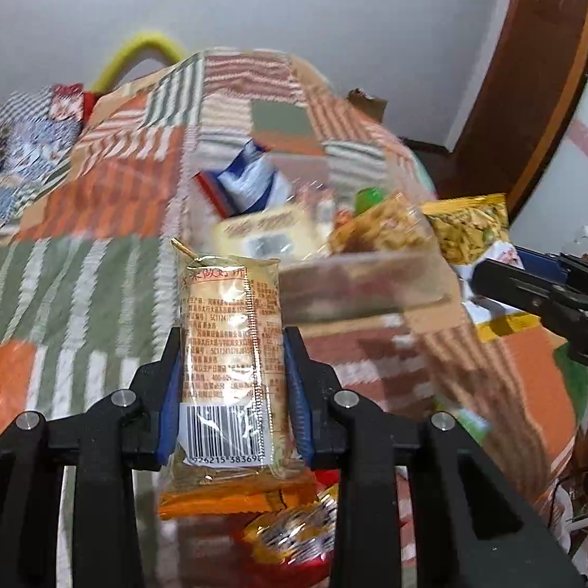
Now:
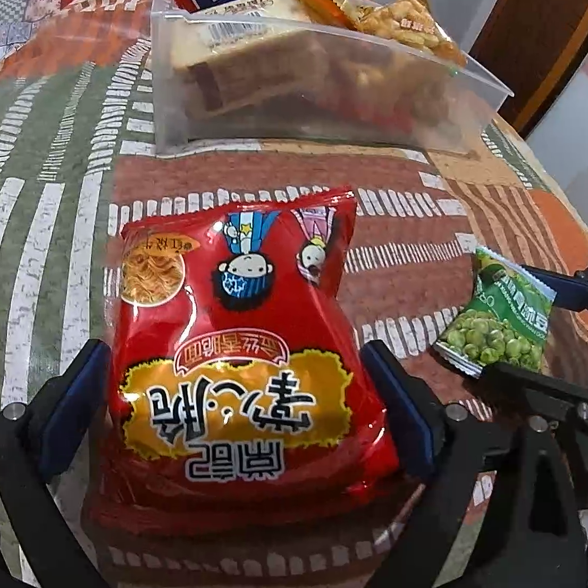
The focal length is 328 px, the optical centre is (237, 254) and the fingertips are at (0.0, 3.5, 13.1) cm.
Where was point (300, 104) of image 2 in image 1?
[309, 298]
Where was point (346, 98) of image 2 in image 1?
[343, 288]
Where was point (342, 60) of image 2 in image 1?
[341, 271]
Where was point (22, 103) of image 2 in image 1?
[87, 273]
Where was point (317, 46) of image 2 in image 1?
[323, 267]
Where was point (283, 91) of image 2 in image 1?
[299, 294]
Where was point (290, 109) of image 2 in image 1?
[302, 302]
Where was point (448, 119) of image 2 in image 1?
[423, 276]
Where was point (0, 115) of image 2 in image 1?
[70, 283]
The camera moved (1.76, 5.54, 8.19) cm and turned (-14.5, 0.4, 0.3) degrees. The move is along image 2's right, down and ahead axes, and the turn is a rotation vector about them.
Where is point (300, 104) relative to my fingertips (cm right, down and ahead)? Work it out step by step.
In image 1: (309, 298)
Lens distortion: too large to triangulate
Depth ≈ 16.4 cm
Right of the camera ≈ 3.4 cm
Down from the camera ≈ -8.2 cm
From the fingertips = (right, down, depth) − fingertips = (3.4, -8.2, 16.4) − (0.0, 3.5, 13.1) = (3.4, -11.7, 3.3) cm
Would closing now pinch that exact spot? no
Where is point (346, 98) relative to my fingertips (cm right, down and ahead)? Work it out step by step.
In image 1: (343, 288)
Lens distortion: too large to triangulate
Depth ≈ 16.3 cm
Right of the camera ≈ 6.2 cm
Down from the camera ≈ -8.8 cm
From the fingertips = (right, down, depth) − fingertips = (6.2, -8.8, 16.3) − (0.0, 3.5, 13.1) = (6.2, -12.3, 3.2) cm
Would closing now pinch that exact spot? no
